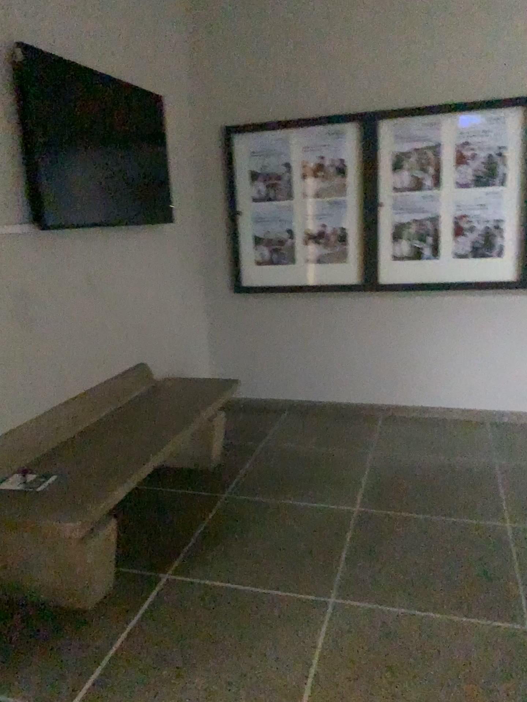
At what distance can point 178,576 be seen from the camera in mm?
2357

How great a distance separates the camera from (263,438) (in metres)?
3.74

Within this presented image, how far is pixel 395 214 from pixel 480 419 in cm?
147

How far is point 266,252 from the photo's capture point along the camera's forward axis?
4.11 m

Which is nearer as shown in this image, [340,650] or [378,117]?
[340,650]

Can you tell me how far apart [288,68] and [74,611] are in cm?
334

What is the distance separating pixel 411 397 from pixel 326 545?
1762 millimetres

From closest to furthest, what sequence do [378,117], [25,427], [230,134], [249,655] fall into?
[249,655] < [25,427] < [378,117] < [230,134]

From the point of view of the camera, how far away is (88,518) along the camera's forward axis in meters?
2.01

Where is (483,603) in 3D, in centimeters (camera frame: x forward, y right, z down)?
(211, 80, 94)

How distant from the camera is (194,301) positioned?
4090 millimetres

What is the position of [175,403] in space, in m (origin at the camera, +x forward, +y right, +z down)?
(3.09, -0.46, 0.32)

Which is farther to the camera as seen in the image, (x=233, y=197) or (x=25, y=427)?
(x=233, y=197)

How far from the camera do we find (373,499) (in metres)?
2.91

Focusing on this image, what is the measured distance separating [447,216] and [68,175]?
7.59 ft

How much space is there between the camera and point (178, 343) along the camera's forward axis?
12.8 feet

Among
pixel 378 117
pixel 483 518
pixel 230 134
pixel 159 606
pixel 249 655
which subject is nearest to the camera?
pixel 249 655

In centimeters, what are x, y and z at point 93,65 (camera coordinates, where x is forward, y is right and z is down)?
(286, -83, -136)

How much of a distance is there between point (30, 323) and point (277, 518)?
143 cm

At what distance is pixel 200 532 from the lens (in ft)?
8.76

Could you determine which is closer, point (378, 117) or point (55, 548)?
point (55, 548)

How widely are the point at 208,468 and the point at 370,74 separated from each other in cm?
261

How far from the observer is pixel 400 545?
98.6 inches
